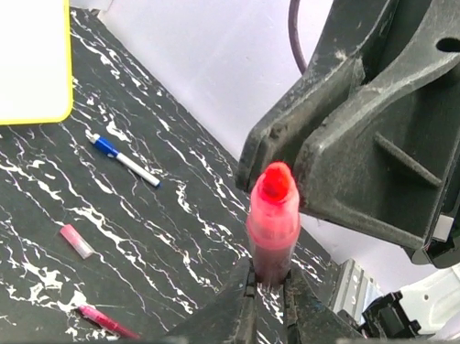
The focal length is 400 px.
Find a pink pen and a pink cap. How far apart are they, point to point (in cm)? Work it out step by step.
Pink pen: at (88, 311), depth ≈ 37.2 cm
Pink cap: at (69, 233), depth ≈ 41.3 cm
Difference across the image ≈ 8.2 cm
Depth difference = 41.3 − 37.2 = 4.1 cm
Straight-line distance = √(difference across the image² + depth difference²) = √(8.2² + 4.1²) = 9.2 cm
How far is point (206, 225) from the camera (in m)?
0.603
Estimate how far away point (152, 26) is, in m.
0.808
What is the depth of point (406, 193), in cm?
13.5
